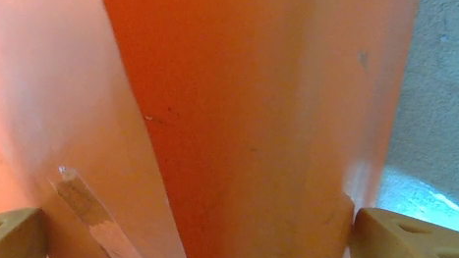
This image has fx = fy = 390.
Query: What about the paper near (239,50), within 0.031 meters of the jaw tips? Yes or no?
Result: no
